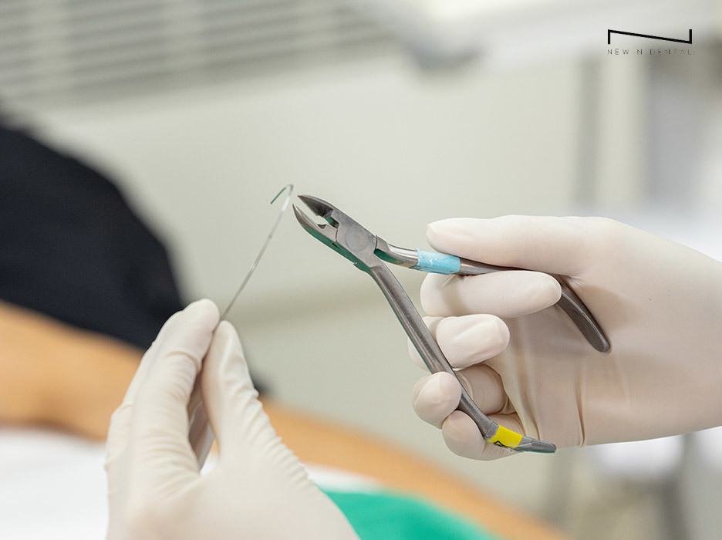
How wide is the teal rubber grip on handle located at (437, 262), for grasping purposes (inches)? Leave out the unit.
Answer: 0.3
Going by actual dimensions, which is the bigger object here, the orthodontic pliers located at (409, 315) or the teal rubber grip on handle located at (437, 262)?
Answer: orthodontic pliers
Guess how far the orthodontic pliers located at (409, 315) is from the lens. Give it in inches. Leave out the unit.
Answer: 15.4
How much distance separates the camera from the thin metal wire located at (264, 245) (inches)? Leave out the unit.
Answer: 16.9
